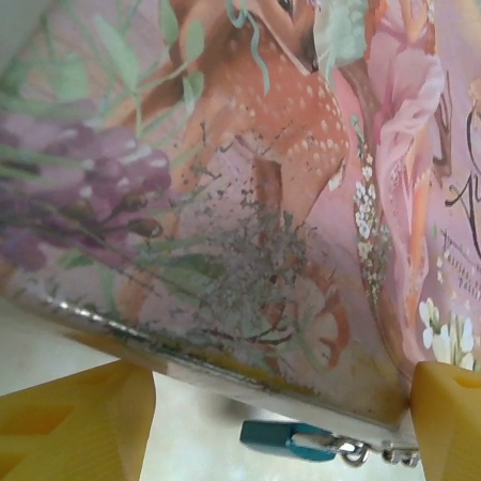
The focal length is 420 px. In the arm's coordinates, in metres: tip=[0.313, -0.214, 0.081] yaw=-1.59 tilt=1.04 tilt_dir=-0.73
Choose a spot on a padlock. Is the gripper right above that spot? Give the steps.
Padlock: pixel (284, 438)
Spot straight below the gripper: (283, 381)
Error right in the image ~ 0.034 m
Error up in the image ~ -0.021 m
Image right, in the arm's axes = (cos(yaw), sin(yaw)) = (cos(-1.59), sin(-1.59)) = (-0.019, -1.000)
Image up, in the arm's axes = (-sin(yaw), cos(yaw)) = (1.000, -0.019)
Move = error right * image right + error up * image up = 0.034 * (-0.019, -1.000) + (-0.021) * (1.000, -0.019) = (-0.022, -0.034) m
Goal = tip + move = (0.313, -0.214) + (-0.022, -0.034) = (0.291, -0.248) m
Length of the move = sqrt((-0.022)**2 + (-0.034)**2) = 0.040 m
Lined up (within 0.02 m)? 0.040 >= 0.02, so no
